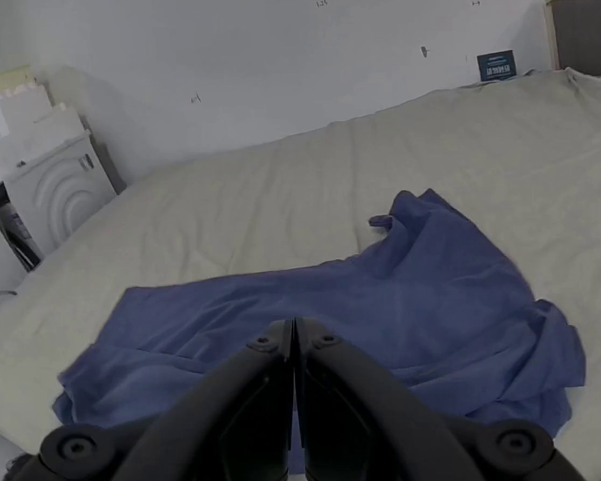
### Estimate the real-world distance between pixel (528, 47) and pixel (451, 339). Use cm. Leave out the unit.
132

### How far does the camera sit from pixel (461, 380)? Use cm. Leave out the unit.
22

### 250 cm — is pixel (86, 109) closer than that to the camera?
yes

